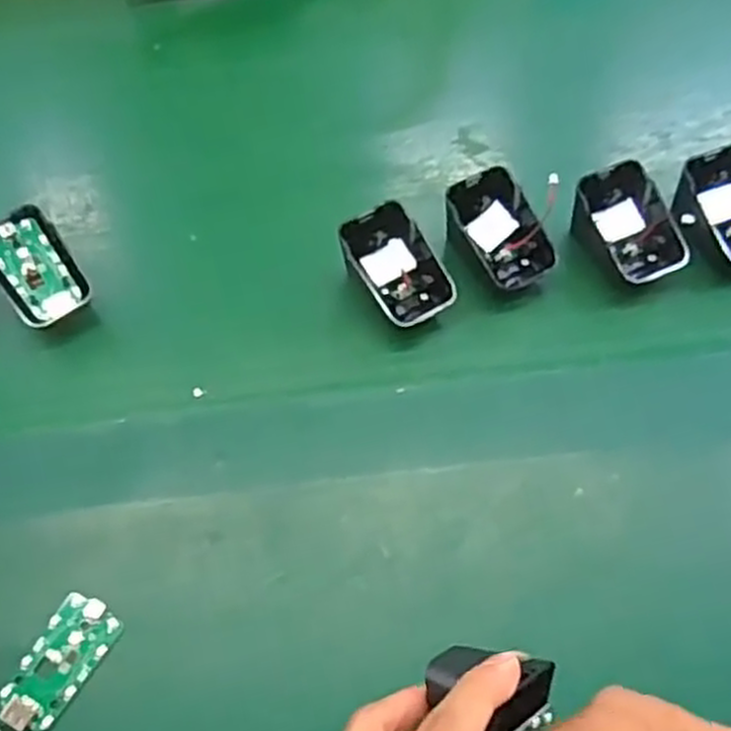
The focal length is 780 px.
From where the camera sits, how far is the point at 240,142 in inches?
28.74

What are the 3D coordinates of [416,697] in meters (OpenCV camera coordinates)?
(0.020, 0.131, 0.293)

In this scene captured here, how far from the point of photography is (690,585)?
368 millimetres

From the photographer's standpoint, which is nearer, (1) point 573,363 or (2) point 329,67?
(1) point 573,363

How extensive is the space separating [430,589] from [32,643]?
19.1 centimetres

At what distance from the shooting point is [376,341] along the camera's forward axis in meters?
0.455

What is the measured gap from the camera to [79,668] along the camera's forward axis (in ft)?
1.117

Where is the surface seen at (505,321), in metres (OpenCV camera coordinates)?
(0.081, -0.023, 0.465)

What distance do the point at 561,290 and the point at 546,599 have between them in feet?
0.628

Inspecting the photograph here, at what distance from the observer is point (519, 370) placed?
44.6cm

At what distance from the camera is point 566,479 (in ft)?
1.307

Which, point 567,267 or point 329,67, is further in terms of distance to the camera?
point 329,67

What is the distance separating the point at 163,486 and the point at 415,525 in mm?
129

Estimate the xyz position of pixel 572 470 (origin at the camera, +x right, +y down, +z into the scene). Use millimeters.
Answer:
(106, 56, 402)

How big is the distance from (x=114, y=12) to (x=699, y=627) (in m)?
0.640

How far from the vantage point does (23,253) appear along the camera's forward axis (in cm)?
44.7

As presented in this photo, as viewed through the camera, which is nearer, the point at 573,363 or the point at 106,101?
the point at 573,363

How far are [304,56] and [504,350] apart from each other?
39.7 cm

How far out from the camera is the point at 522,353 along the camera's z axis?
0.453m

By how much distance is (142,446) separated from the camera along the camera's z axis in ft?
1.314

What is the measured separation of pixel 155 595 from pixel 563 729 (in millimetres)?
193

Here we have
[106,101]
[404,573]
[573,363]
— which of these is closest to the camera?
[404,573]

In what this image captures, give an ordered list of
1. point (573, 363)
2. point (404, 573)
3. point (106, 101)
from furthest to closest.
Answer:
point (106, 101)
point (573, 363)
point (404, 573)
